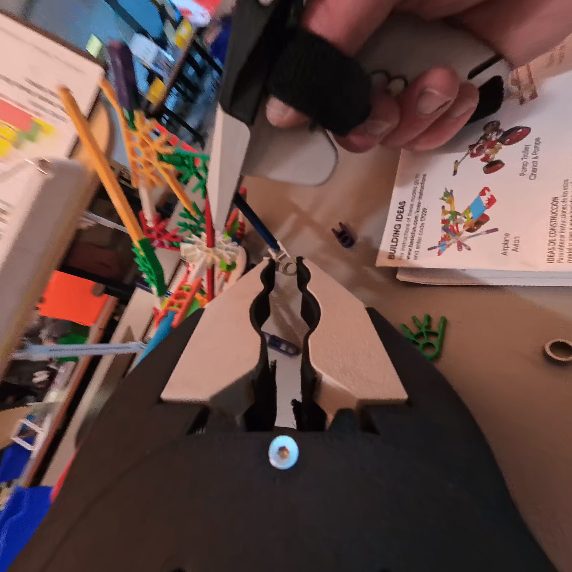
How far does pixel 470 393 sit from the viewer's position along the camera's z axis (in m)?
0.116

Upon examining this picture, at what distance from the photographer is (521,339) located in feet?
0.364

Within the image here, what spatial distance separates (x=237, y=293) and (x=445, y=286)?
0.390 feet

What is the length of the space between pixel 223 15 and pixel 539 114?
0.302 metres

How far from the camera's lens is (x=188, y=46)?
3.168m

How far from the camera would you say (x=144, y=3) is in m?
4.409

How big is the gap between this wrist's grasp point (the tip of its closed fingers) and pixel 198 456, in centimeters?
11.6

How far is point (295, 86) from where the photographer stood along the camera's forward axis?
88 millimetres

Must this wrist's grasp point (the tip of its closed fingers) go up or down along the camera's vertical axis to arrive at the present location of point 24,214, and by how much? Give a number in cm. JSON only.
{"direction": "up", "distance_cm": 3.6}

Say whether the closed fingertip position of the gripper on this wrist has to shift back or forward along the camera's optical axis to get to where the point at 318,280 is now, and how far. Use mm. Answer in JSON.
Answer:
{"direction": "back", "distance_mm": 41}

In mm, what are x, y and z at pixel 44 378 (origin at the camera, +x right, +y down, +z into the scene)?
(-1742, 669, 1731)

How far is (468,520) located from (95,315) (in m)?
1.901

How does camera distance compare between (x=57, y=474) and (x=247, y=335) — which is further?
(x=57, y=474)

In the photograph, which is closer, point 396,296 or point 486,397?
point 486,397

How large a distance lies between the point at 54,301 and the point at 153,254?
175.8 centimetres

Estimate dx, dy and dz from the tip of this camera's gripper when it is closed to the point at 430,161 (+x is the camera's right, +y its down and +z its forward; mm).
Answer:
(92, -64, 2)

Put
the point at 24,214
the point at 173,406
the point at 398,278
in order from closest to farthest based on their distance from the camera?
the point at 173,406 → the point at 398,278 → the point at 24,214

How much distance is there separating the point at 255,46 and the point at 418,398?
0.402 feet

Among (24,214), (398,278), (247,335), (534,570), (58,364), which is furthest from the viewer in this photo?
(58,364)

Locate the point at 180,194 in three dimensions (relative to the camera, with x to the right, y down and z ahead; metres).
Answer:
(-0.074, -0.064, 0.170)

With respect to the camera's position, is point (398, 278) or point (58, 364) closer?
point (398, 278)

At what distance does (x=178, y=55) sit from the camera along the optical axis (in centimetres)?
343.6

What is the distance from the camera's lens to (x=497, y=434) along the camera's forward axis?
10.6cm

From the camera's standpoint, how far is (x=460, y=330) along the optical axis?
12.7 cm

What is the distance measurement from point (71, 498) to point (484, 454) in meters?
0.085

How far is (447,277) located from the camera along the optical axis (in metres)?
0.138

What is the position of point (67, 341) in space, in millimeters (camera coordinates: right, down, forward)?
(-1371, 349, 1505)
